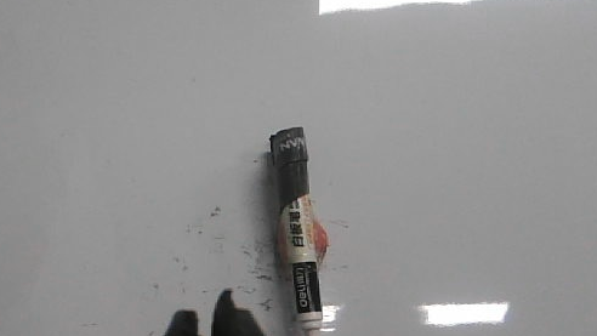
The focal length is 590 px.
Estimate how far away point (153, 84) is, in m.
0.390
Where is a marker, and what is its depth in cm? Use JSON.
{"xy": [299, 250], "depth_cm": 33.1}
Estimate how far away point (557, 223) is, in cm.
35.3
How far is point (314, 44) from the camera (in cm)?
38.9
